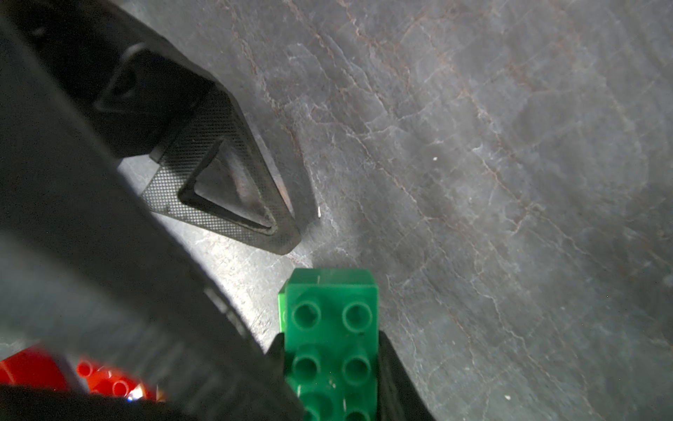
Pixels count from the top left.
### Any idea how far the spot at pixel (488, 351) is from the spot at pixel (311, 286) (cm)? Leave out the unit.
12.6

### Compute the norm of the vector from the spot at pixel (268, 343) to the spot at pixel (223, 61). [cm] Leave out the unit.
16.0

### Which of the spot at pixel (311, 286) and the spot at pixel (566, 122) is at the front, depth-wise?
spot at pixel (311, 286)

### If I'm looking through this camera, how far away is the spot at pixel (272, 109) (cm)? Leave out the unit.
13.8

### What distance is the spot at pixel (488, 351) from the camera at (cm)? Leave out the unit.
13.8

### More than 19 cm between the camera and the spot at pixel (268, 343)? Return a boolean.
False

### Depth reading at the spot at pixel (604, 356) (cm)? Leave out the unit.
13.4

